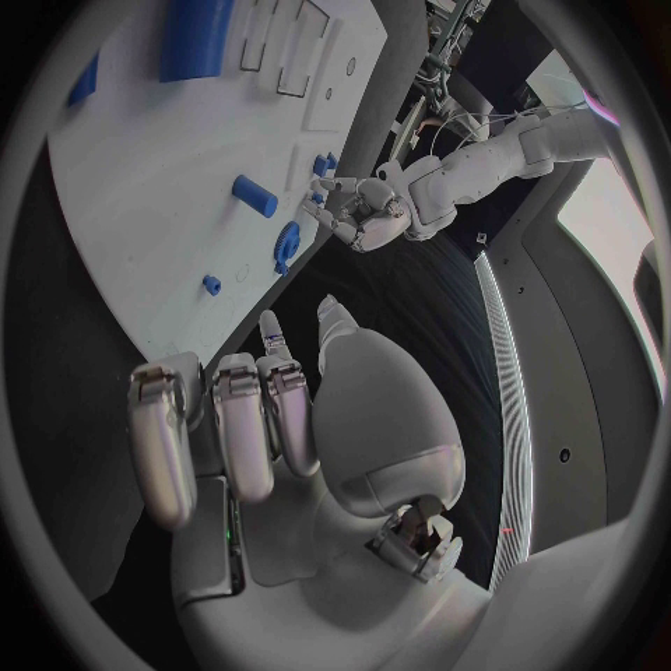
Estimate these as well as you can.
depth at the spot at <436, 274> (cm) = 167.4
depth at the spot at <489, 421> (cm) = 107.0
depth at the spot at <452, 269> (cm) = 199.6
depth at the spot at <243, 190> (cm) = 12.2
depth at the spot at <171, 319> (cm) = 12.6
depth at the spot at <491, 414> (cm) = 110.9
the spot at <471, 475> distance from viewpoint (cm) = 80.1
